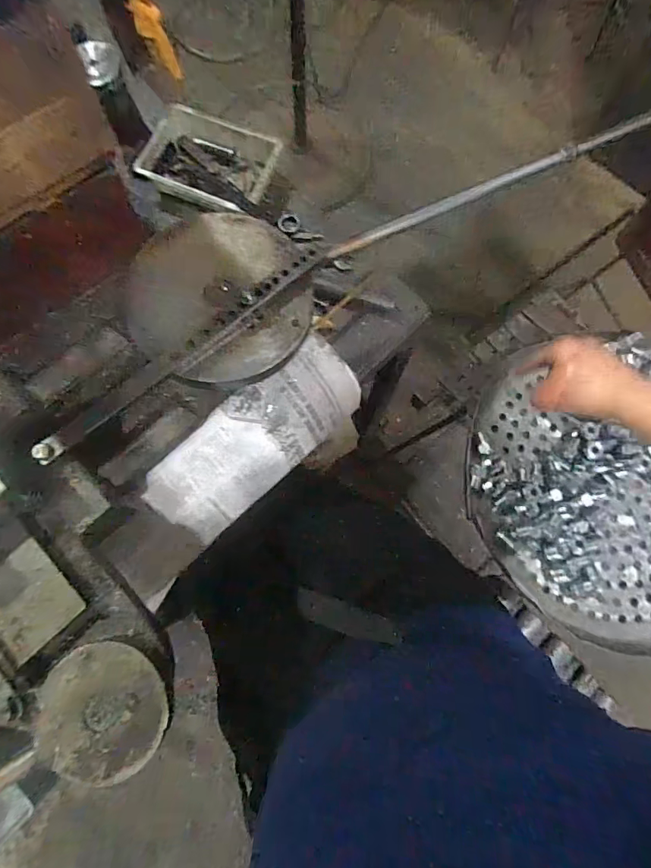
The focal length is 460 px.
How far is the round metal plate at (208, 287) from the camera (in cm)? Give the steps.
Edge pixels: (124, 299), (312, 299)
Actual size ≈ 19.3 cm
Apparent size = 312 - 124 = 188 px
Depth = focal length · actual size / apparent size = 460 · 19.3 / 188 = 47.2 cm
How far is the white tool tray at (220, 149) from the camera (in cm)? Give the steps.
Edge pixels: (148, 140), (269, 183)
Actual size ≈ 18.4 cm
Apparent size = √((269 - 148)² + (183 - 140)²) = 128 px
Depth = focal length · actual size / apparent size = 460 · 18.4 / 128 = 66.1 cm
